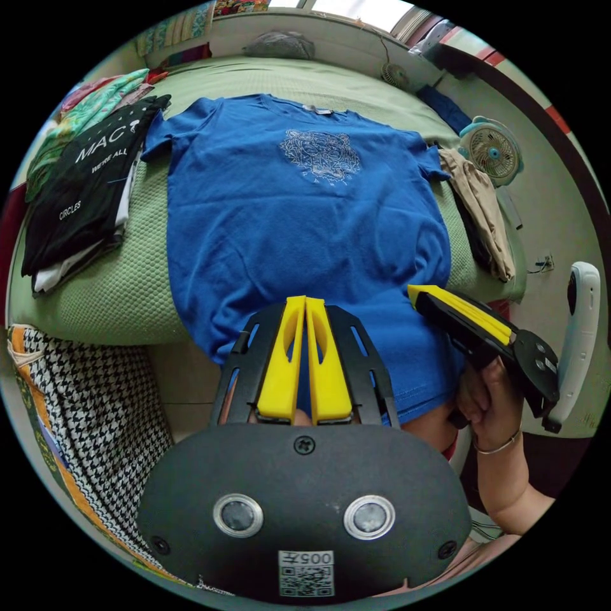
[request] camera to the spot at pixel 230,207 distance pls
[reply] Roughly 20.3 centimeters.
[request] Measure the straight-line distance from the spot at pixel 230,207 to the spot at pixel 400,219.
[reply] Around 26.4 centimeters.
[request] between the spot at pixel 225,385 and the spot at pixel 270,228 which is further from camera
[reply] The spot at pixel 270,228 is deeper.
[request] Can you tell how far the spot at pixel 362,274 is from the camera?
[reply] 23.9 centimeters from the camera.
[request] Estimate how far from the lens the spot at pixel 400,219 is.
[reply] About 25.5 centimeters.
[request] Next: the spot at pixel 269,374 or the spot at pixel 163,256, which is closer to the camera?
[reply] The spot at pixel 269,374 is closest.
